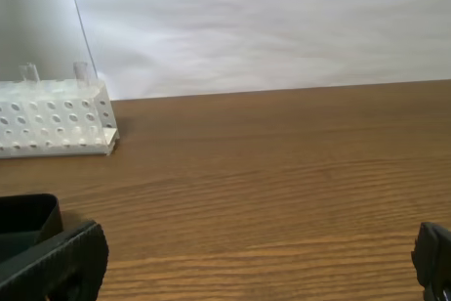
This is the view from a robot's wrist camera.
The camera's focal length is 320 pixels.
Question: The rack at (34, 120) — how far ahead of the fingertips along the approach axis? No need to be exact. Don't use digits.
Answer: thirty-one centimetres

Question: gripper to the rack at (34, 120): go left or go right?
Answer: left

